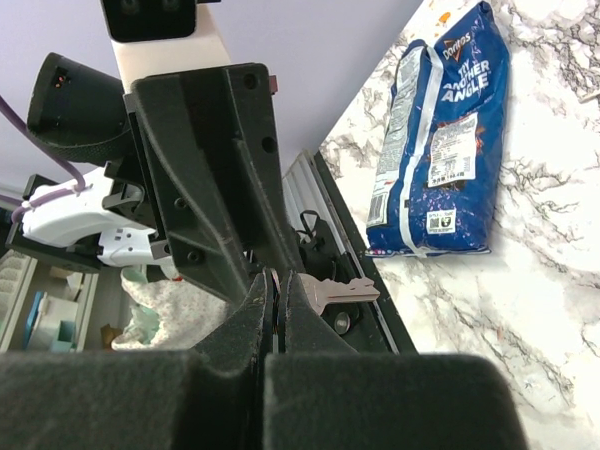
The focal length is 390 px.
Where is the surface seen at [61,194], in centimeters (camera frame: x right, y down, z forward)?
(-25.0, -3.2, 40.6)

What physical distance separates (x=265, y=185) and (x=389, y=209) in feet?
0.996

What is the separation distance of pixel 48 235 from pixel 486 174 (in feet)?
1.573

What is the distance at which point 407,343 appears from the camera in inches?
17.91

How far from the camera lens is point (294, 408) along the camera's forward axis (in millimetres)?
32

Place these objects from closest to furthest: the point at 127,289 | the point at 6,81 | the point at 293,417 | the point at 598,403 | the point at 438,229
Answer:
the point at 293,417, the point at 598,403, the point at 438,229, the point at 6,81, the point at 127,289

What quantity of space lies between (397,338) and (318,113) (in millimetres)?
443

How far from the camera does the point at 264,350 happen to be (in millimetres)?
82

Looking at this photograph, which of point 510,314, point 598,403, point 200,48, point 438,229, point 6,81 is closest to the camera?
point 200,48

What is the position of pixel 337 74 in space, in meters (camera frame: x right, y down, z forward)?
(0.066, -0.265, 0.693)

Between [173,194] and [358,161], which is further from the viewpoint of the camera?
[358,161]

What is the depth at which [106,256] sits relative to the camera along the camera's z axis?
1.614ft

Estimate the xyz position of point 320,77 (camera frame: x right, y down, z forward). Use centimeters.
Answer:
(3.6, -25.8, 69.0)

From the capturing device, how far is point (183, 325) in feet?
2.583

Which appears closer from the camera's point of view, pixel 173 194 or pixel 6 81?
pixel 173 194

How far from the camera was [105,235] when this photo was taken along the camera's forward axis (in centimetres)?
49.7

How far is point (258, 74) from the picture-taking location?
0.630 ft

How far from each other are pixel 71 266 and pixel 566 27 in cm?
62.6

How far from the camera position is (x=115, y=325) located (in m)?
2.534

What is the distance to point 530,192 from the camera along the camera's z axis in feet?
1.255

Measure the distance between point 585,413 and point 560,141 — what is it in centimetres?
23.8

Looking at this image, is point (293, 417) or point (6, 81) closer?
point (293, 417)

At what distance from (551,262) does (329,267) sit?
29.7cm
